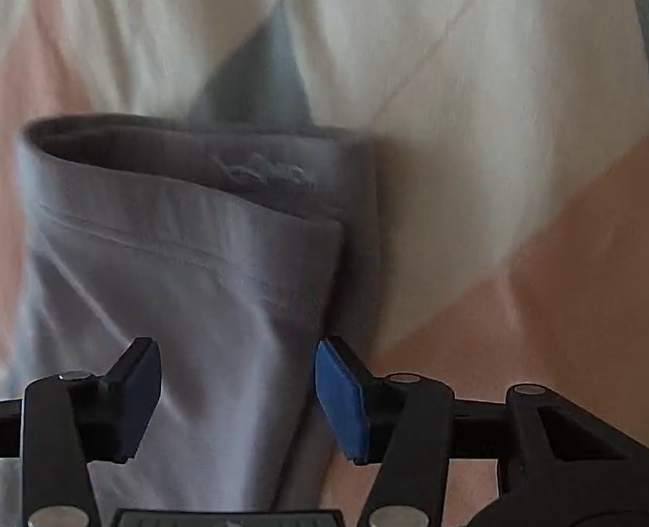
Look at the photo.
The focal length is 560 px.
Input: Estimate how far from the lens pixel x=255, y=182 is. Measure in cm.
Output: 17.8 centimetres.
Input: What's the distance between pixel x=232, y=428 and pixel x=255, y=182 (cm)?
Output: 8.0 centimetres.
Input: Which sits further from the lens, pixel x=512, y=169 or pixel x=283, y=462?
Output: Pixel x=283, y=462.
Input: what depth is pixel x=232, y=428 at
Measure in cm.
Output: 18.1 centimetres.
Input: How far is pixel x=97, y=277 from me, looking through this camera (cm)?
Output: 18.1 centimetres.
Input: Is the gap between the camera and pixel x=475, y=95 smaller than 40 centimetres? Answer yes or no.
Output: Yes.
